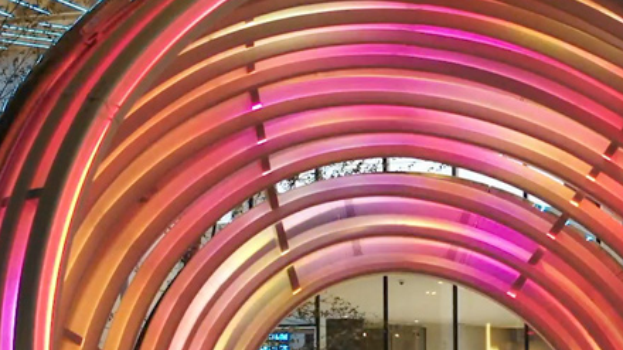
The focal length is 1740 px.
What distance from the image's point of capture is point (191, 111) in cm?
1351

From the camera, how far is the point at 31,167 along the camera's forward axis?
37.2 feet

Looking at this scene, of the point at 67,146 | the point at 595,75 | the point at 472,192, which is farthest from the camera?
the point at 472,192

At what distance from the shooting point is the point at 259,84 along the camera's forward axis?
44.8 ft

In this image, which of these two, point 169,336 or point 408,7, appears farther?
point 169,336

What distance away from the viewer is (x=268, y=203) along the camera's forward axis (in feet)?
53.2

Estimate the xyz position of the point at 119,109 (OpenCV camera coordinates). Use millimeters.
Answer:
(-1223, -414, 11215)

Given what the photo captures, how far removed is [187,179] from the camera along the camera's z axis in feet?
48.4

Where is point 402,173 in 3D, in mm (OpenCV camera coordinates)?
(854, -14, 16229)

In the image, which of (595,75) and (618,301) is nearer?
(595,75)

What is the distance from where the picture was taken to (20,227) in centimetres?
1134

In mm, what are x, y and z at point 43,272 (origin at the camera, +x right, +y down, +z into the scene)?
(-1700, 622, 11118)

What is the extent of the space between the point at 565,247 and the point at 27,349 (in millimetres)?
6691

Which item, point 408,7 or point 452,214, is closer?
point 408,7

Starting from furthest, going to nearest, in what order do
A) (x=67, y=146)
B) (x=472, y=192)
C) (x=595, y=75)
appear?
(x=472, y=192), (x=595, y=75), (x=67, y=146)

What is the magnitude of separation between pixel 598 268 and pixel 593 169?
1.72 metres

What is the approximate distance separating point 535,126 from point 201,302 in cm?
441

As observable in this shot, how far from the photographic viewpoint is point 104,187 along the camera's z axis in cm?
1392

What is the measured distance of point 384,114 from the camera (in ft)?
49.5

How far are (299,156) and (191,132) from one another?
5.47ft

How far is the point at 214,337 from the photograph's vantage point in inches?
681

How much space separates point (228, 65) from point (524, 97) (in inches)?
93.3

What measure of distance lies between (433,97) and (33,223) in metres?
4.30
